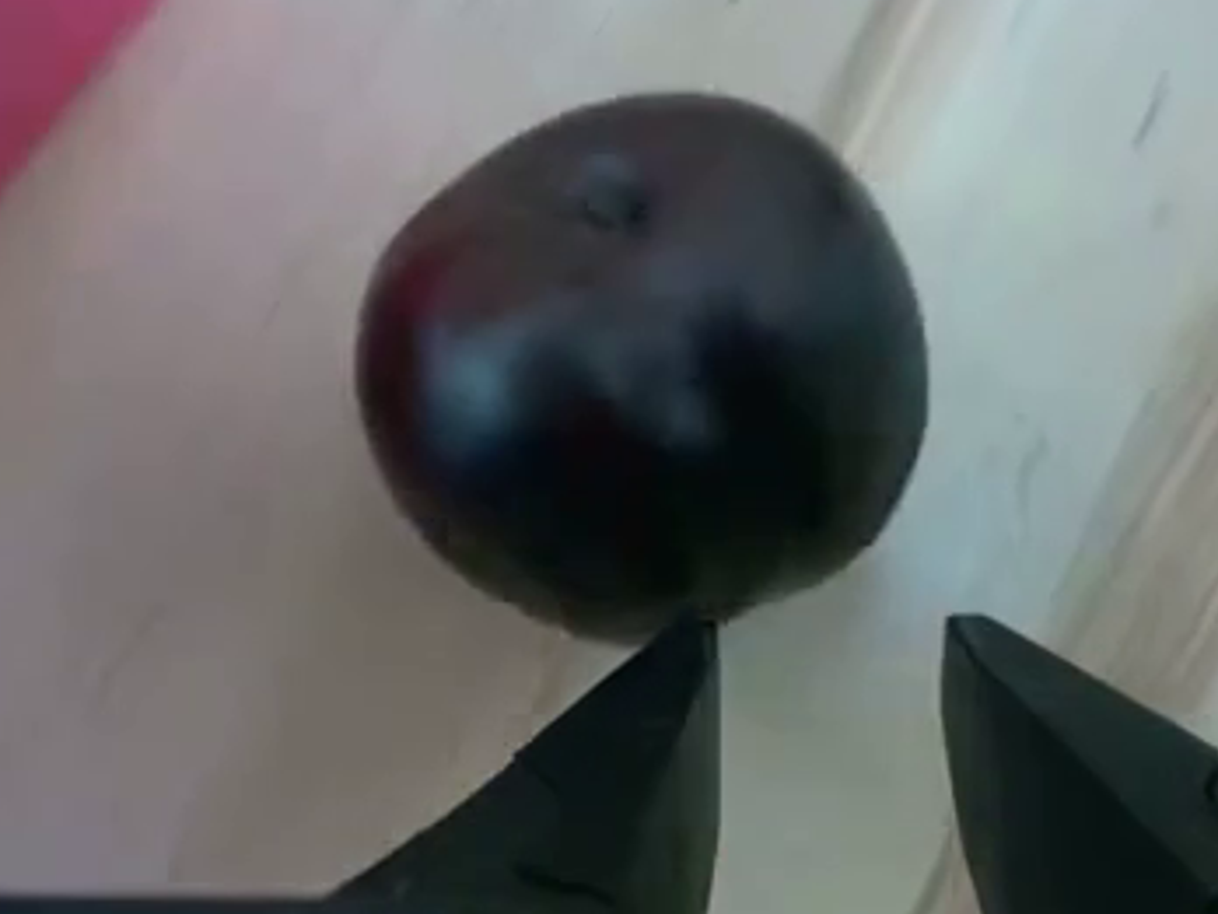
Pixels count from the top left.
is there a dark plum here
Yes.
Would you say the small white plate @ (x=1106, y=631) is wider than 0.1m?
I can't tell, because I don't see any small white plate.
